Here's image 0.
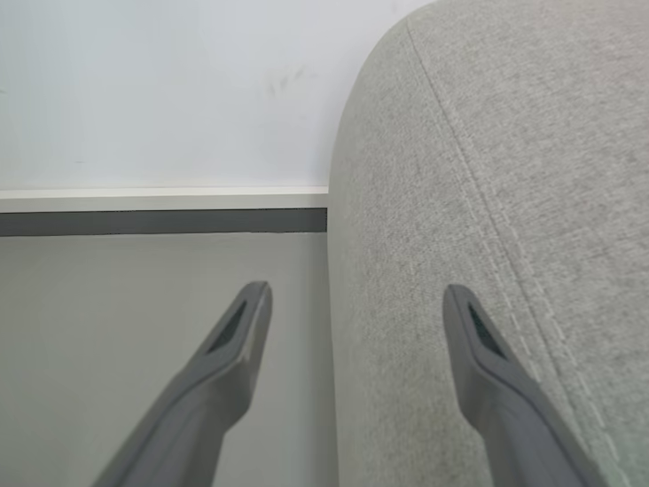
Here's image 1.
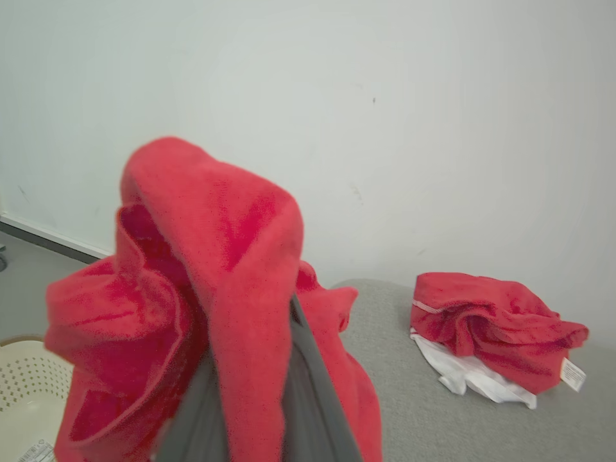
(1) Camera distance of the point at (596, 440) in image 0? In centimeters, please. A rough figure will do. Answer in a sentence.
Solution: I'd say 8 centimeters.
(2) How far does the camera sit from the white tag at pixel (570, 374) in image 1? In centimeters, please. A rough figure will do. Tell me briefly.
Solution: Somewhere near 34 centimeters.
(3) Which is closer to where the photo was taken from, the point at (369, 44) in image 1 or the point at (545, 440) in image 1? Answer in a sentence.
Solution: The point at (545, 440) in image 1 is the nearer one.
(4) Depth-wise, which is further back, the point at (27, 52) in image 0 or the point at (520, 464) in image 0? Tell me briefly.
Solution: Farther: the point at (27, 52) in image 0
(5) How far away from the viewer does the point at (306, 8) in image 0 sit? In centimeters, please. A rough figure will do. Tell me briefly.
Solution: 41 centimeters, roughly.
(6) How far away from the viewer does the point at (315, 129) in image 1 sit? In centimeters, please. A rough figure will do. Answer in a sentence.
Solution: Its depth is about 60 centimeters.
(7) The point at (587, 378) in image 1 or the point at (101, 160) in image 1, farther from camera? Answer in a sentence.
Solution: The point at (101, 160) in image 1 is further.
